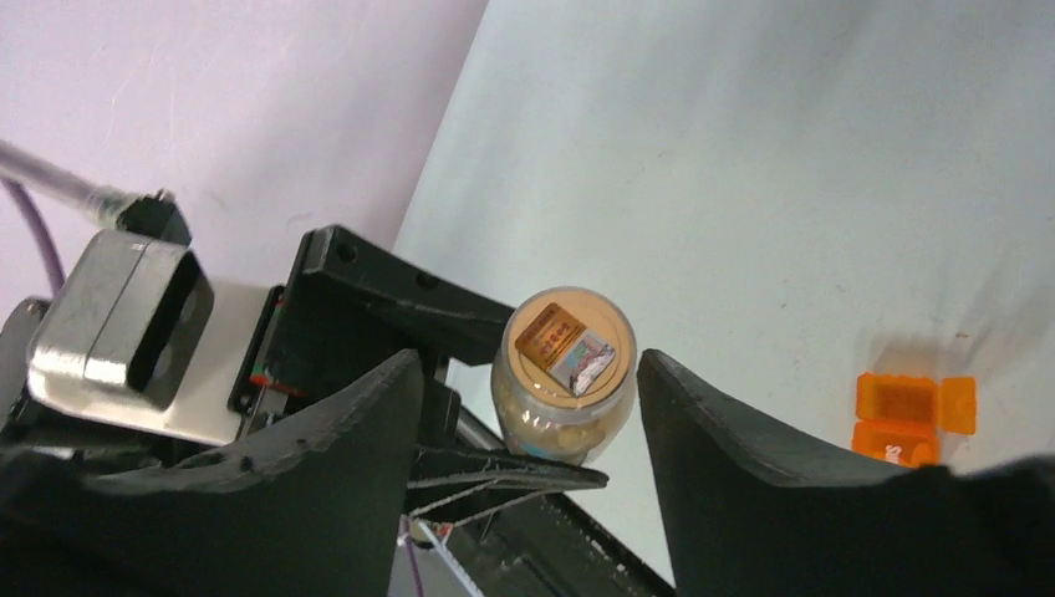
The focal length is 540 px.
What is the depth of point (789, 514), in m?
0.063
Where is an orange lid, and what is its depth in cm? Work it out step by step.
Position in the image: (957, 394)
Endpoints: (957, 377), (957, 432)
Apparent span = 432 - 377 = 55 px
Actual span ≈ 2.7 cm
Depth = focal length * actual span / apparent span = 540 * 2.7 / 55 = 26.5 cm
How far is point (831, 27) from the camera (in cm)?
39.1
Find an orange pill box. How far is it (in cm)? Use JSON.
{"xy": [902, 444], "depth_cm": 29.5}
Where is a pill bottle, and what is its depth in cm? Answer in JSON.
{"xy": [565, 394], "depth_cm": 15.1}
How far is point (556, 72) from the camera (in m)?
0.587
